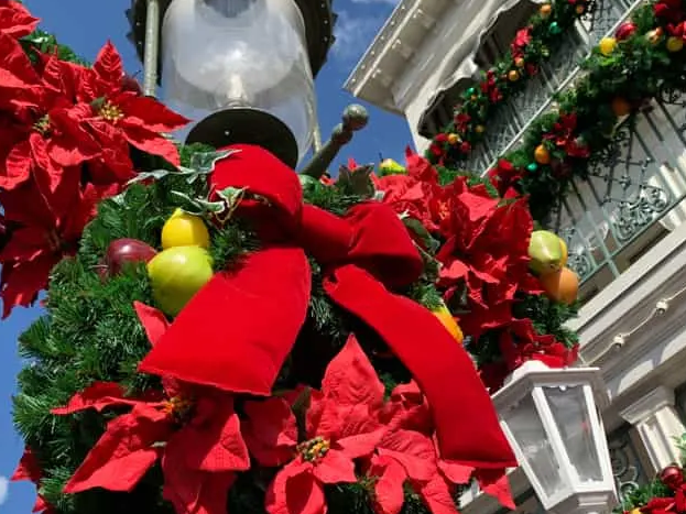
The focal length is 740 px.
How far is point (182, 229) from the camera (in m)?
1.516
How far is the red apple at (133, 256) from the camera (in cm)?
153.0
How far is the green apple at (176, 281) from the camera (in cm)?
140.2
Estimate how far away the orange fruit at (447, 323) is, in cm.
175.8
